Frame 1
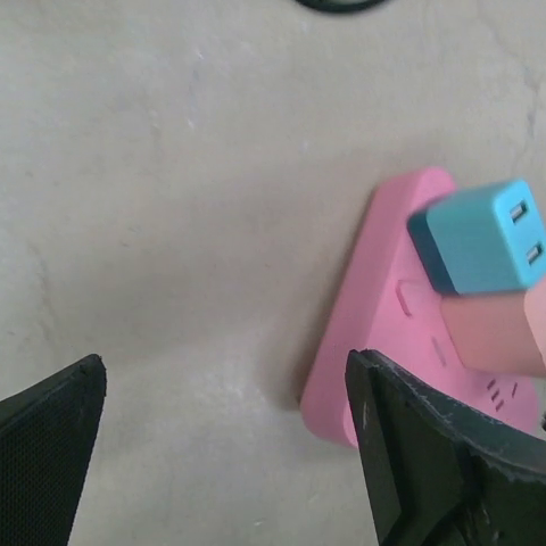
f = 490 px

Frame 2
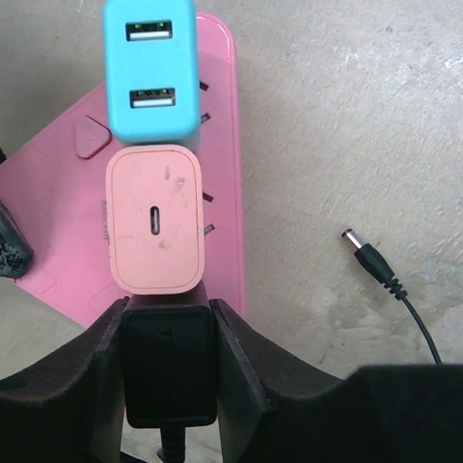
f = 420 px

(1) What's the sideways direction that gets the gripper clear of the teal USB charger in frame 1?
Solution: left
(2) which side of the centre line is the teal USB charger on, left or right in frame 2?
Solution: left
